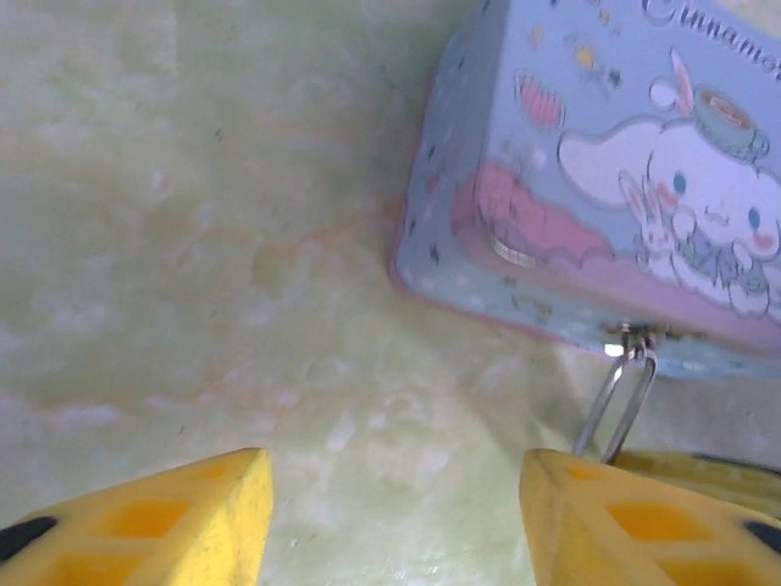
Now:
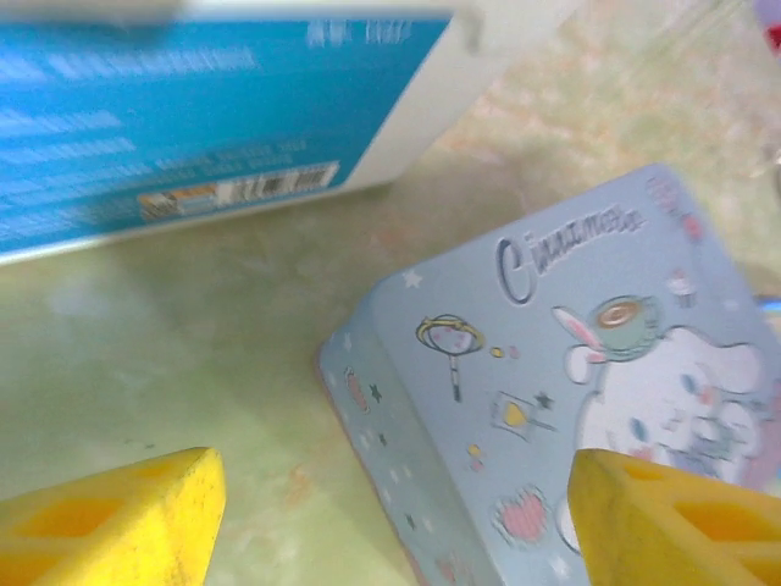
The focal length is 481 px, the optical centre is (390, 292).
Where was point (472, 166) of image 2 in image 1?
out of view
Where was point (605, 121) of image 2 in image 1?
out of view
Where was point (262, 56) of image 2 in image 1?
out of view
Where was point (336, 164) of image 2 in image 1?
out of view
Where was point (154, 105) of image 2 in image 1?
out of view
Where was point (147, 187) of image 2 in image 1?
out of view
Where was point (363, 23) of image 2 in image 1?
out of view
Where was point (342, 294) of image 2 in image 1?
hidden
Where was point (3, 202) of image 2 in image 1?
out of view
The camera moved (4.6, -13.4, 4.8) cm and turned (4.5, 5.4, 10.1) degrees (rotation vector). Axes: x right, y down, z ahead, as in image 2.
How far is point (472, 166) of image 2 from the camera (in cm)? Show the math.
Same point in image 1: out of view, so can't triangulate
Depth by eye: about 27.7 cm
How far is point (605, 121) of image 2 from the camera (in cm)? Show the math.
Same point in image 1: out of view, so can't triangulate
Depth by eye: about 34.5 cm
